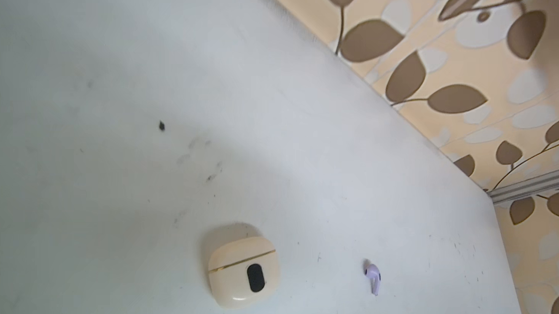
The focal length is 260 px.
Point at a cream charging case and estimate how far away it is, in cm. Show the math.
Location: (242, 263)
Opposite edges: (209, 281), (278, 264)
Span in pixels = sqrt((278 - 209)^2 + (281 - 264)^2) = 71 px
True span: about 5.1 cm
Depth = focal length * true span / span in pixels = 260 * 5.1 / 71 = 18.7 cm
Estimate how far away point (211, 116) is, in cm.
23.0
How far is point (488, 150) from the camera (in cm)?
64.1
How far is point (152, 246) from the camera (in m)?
0.171
